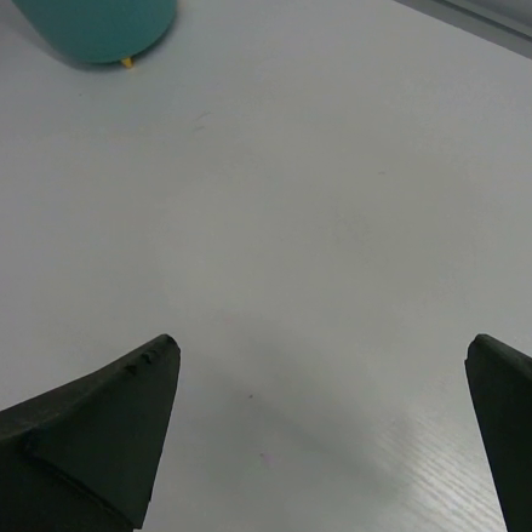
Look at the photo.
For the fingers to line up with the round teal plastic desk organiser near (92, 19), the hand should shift 20.3 cm to the left.
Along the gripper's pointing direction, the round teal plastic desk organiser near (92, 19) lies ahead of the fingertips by 36.3 cm.
